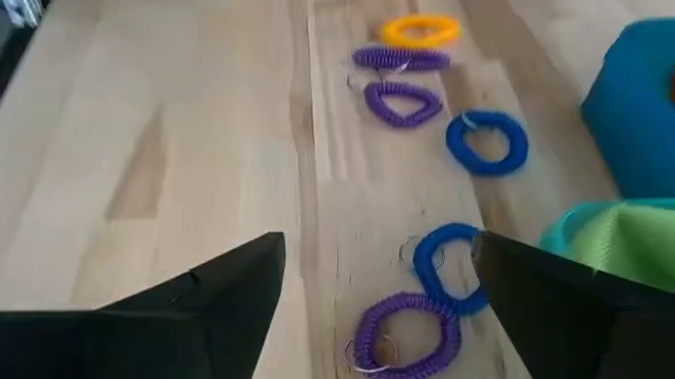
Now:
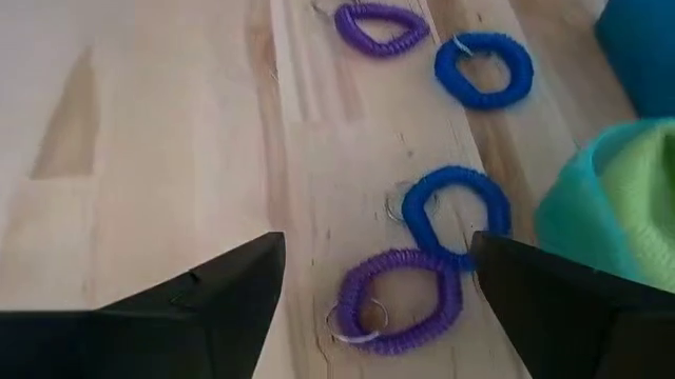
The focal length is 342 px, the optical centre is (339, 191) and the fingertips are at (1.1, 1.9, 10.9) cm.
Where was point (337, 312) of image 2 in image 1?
[354, 345]
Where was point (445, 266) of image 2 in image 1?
[448, 310]
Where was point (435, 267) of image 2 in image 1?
[439, 310]
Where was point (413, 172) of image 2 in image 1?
[425, 227]
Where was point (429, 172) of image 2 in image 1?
[437, 228]
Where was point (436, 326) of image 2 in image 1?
[437, 363]
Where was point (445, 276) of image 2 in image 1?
[447, 318]
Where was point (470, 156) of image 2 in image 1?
[473, 216]
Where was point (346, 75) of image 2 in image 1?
[371, 142]
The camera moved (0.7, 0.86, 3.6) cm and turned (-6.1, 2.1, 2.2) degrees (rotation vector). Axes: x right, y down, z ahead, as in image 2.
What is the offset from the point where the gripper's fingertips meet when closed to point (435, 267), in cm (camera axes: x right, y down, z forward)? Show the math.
Same point in image 1: (439, 310)
Lens distortion: small
With the camera's turn undone = (439, 310) rotated by (6.1, -2.1, -2.2) degrees = (426, 266)
Shift in x = 426 − 435 = -9 px, too small to triangulate
Depth ≈ 14.9 cm
Right of the camera = (x − centre x) × depth / focal length = (435 − 339) × 14.9 / 342 = 4.2 cm
Down from the camera = (y − centre y) × depth / focal length = (267 − 191) × 14.9 / 342 = 3.3 cm
From the fingertips = (right, down, depth) − fingertips = (4.2, 3.3, 14.9) − (1.1, 1.9, 10.9) = (3.1, 1.4, 4.0) cm
Would the fingertips close on that exact spot? no
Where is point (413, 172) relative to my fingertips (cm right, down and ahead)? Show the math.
Same point in image 1: (425, 227)
Lens distortion: small, but the shift is too small to rely on once the turn is undone
Depth ≈ 17.3 cm
Right of the camera = (x − centre x) × depth / focal length = (413 − 339) × 17.3 / 342 = 3.7 cm
Down from the camera = (y − centre y) × depth / focal length = (172 − 191) × 17.3 / 342 = -1.0 cm
From the fingertips = (right, down, depth) − fingertips = (3.7, -1.0, 17.3) − (1.1, 1.9, 10.9) = (2.6, -2.9, 6.4) cm
Would the fingertips close on that exact spot? no
